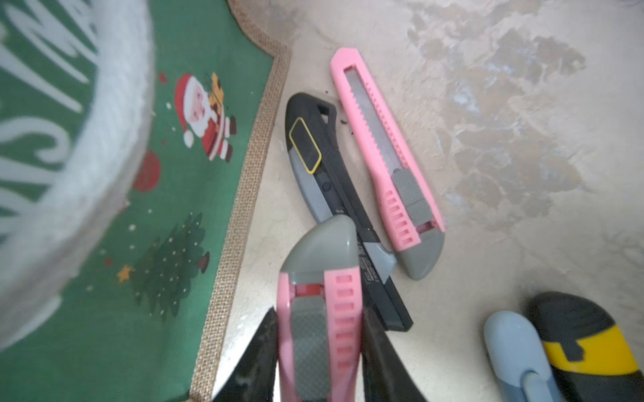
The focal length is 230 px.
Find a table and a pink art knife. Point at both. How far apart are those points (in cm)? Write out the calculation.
Table: at (522, 139), depth ≈ 15.9 cm
Pink art knife: at (322, 257), depth ≈ 9.1 cm
Offset across the image ≈ 15.5 cm
Depth offset = 15.9 - 9.1 = 6.8 cm
Straight-line distance = √(offset across the image² + depth offset²) = √(15.5² + 6.8²) = 16.9 cm
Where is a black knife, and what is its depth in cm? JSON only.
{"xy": [327, 181], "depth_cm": 14.7}
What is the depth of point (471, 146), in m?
0.161
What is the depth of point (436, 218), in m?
0.142
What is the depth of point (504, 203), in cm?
15.3
